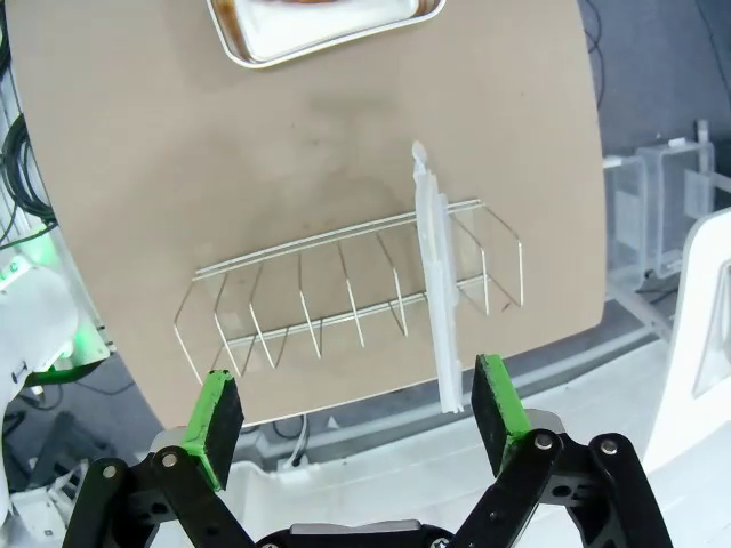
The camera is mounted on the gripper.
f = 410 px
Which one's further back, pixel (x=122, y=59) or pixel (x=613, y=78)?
pixel (x=613, y=78)
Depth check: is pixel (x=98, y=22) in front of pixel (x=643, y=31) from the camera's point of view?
Yes.
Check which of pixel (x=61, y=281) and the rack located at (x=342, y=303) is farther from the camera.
pixel (x=61, y=281)
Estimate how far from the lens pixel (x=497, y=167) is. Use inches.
15.7
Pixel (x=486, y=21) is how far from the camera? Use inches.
13.4
